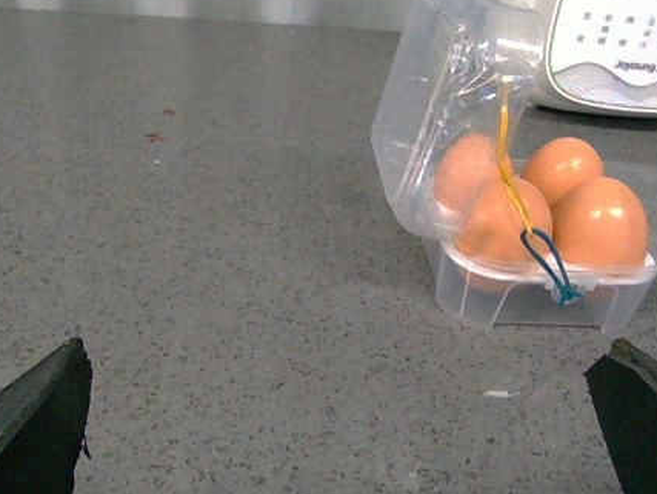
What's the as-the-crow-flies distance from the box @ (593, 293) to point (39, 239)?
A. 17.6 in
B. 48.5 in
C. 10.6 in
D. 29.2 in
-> C
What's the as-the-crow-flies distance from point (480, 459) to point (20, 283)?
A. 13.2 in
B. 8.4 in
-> B
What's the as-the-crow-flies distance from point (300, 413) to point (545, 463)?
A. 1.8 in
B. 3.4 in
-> B
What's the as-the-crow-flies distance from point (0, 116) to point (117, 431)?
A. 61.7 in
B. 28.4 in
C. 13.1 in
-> C
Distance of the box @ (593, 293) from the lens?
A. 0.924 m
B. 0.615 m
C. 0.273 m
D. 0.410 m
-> C
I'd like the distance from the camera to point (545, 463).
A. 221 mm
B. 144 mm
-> A
